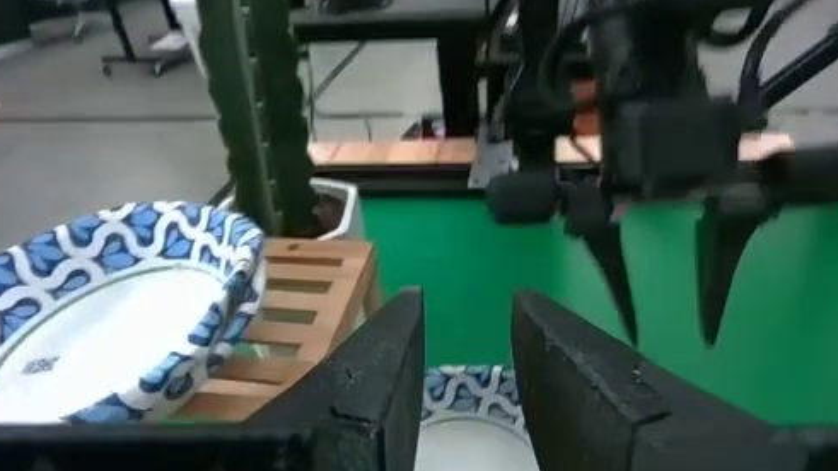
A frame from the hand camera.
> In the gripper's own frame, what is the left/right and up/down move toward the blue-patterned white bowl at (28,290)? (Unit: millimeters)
Left: 232 mm, down: 92 mm
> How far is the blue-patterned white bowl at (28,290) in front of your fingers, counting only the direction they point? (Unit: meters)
0.180 m
